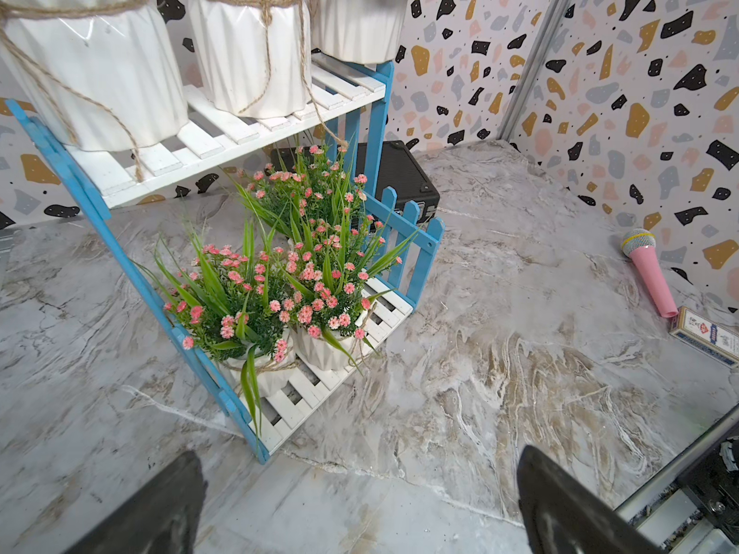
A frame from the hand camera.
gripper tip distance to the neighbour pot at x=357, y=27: 30.3 centimeters
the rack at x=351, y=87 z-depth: 31.1 centimeters
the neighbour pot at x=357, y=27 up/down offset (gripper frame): 15.2 centimeters up
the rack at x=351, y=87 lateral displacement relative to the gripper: 0.8 centimeters to the left
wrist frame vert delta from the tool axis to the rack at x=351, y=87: 11.5 centimeters up
